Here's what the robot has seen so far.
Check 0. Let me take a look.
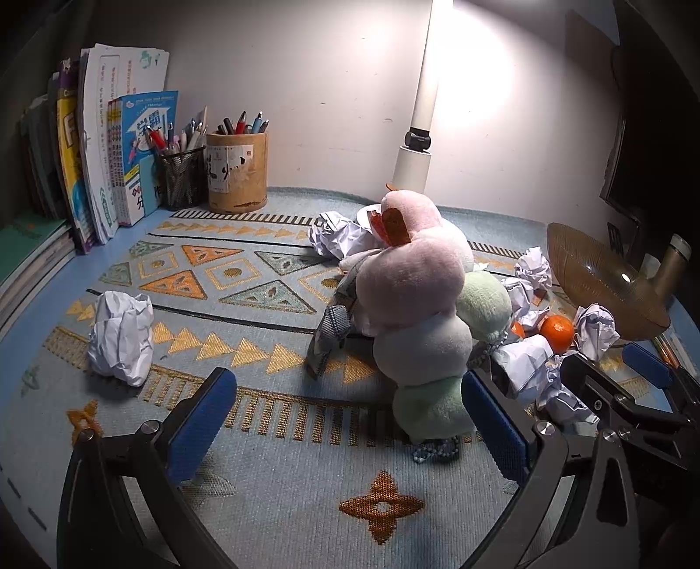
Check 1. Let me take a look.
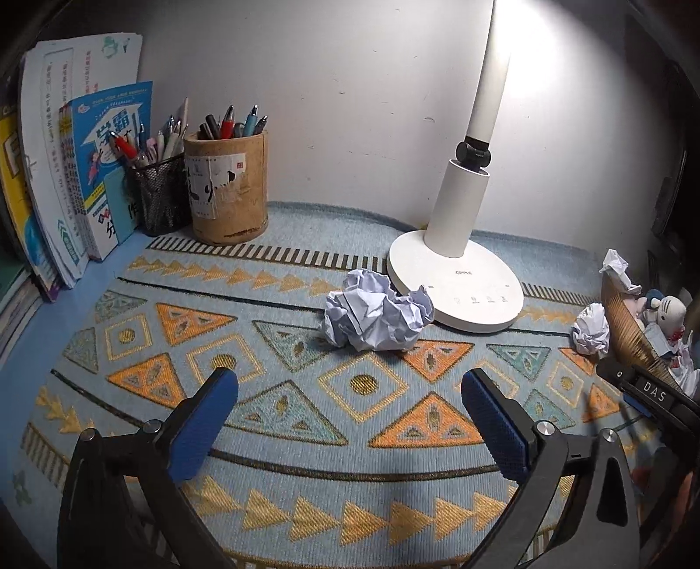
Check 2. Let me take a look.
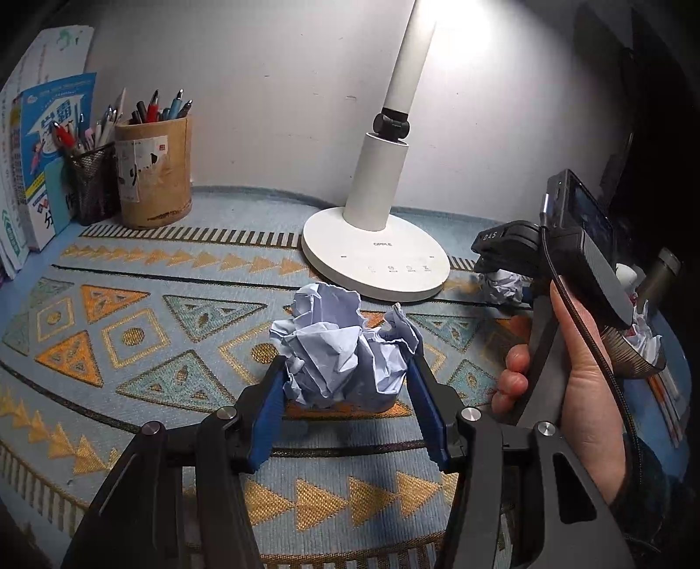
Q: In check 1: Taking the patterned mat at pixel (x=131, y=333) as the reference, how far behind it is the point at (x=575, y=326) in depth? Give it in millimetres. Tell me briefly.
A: 39 millimeters farther.
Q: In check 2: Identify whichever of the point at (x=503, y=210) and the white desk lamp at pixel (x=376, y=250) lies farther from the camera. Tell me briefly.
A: Farther: the point at (x=503, y=210)
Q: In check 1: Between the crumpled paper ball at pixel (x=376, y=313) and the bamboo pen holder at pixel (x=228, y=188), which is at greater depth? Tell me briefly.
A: That would be the bamboo pen holder.
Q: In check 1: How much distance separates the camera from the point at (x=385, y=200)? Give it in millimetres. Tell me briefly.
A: Depth: 330 millimeters.
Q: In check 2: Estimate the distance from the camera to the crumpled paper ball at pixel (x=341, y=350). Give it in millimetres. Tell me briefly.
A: Estimated at 100 millimeters.
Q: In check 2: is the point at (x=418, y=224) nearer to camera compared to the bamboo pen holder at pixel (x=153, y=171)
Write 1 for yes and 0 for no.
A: 0
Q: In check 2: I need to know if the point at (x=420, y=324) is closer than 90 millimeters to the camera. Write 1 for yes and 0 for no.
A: 0
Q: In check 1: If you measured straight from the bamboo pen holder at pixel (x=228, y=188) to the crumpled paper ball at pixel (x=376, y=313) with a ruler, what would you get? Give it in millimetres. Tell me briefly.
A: Roughly 192 millimeters.
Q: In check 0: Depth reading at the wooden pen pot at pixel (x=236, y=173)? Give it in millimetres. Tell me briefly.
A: Looks like 325 millimeters.
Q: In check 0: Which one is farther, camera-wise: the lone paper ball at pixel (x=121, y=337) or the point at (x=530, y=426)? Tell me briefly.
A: The lone paper ball at pixel (x=121, y=337) sits farther back.
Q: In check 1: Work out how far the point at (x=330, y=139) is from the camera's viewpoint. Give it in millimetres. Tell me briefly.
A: Close to 283 millimeters.
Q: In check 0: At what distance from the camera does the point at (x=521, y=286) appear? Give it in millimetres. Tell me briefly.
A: About 223 millimeters from the camera.
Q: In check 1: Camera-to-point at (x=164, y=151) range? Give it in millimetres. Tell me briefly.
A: Around 251 millimeters.
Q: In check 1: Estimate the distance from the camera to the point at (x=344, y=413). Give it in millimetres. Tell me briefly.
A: It's roughly 158 millimeters from the lens.
